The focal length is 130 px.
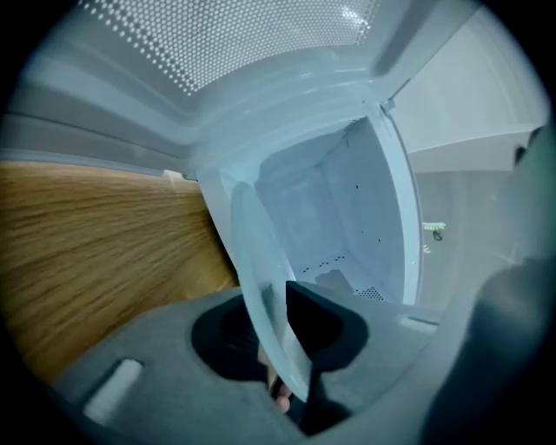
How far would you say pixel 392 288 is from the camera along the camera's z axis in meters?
0.161

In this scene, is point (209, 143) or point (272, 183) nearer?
point (209, 143)

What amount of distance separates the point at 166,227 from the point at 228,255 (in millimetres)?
92

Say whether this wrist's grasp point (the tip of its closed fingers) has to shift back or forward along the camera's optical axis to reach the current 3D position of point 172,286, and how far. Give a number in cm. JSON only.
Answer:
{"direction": "back", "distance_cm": 2.9}

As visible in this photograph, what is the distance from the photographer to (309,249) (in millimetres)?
397

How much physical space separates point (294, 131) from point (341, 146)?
0.112m

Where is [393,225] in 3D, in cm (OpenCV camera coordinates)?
(15.0, 0.7, 13.6)

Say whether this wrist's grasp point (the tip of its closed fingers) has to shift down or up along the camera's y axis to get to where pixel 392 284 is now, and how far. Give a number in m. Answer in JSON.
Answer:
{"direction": "down", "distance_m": 0.053}

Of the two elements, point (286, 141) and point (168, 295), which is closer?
point (168, 295)

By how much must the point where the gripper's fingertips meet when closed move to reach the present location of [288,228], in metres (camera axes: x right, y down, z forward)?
(0.028, -0.028, 0.287)

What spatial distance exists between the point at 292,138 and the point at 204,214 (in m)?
0.141

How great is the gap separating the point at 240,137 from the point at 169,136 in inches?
2.29

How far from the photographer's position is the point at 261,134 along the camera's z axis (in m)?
0.111

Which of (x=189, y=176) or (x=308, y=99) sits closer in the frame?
(x=308, y=99)

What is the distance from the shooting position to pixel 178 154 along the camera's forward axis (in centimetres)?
8.5

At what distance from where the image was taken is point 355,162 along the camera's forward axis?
0.173m

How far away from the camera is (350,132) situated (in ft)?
0.468

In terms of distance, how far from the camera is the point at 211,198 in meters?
0.131

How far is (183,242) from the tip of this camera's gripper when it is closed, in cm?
10.3

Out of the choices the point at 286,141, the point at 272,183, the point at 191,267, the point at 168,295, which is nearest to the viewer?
the point at 168,295

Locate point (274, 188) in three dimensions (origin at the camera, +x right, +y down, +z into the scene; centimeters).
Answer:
(-0.9, -9.2, 37.3)

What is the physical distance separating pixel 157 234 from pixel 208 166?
8.1cm

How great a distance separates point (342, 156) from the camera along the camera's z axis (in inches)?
7.96

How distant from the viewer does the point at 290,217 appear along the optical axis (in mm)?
392

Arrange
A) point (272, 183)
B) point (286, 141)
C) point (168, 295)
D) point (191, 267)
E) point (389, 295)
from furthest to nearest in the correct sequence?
point (272, 183) → point (389, 295) → point (286, 141) → point (191, 267) → point (168, 295)

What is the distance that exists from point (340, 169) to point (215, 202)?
0.788 ft

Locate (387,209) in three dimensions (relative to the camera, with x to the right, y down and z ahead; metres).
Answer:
(0.144, -0.014, 0.142)
